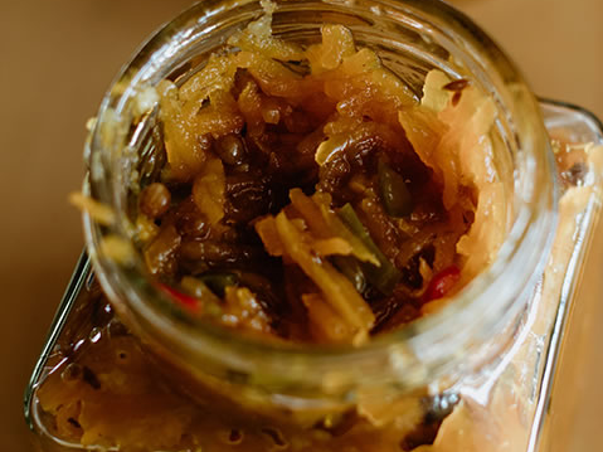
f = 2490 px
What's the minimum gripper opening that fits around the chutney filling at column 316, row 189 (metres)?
Around 0.049 m.

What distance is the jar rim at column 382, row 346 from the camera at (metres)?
Around 0.304 m.

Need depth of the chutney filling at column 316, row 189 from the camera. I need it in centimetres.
Around 33.1 cm.

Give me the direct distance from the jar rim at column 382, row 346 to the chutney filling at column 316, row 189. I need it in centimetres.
Around 3.4 cm.

